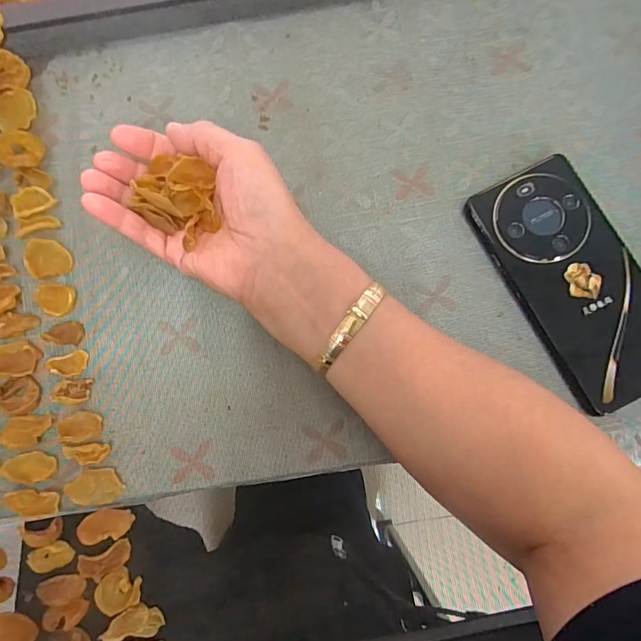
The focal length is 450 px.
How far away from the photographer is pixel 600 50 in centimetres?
35.3

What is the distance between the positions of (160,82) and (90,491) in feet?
0.97

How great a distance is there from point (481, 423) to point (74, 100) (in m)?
0.36

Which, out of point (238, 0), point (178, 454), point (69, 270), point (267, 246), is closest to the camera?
point (267, 246)

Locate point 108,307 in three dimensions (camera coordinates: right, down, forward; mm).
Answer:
(-146, -7, 307)

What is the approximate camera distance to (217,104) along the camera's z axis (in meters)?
0.34

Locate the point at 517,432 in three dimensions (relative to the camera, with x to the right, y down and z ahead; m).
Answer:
(0.100, 0.058, 0.223)

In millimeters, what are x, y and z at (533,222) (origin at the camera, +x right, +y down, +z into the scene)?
(138, -61, 303)

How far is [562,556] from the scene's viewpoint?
21.4cm

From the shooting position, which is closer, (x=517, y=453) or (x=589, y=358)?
(x=517, y=453)

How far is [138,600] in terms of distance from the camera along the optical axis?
0.840 feet

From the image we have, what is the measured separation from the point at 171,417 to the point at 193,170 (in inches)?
6.04

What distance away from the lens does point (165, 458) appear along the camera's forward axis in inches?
10.96

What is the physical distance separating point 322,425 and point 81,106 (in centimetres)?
29.2

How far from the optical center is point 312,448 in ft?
0.92

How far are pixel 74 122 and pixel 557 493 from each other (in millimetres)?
397

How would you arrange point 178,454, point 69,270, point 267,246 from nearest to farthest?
1. point 267,246
2. point 178,454
3. point 69,270

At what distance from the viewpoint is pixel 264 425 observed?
28.3 cm

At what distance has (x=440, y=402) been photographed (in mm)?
228

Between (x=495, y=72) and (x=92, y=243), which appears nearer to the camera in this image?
(x=92, y=243)

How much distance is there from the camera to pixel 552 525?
0.713 feet

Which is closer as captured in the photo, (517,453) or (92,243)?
(517,453)

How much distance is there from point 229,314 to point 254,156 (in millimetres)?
100
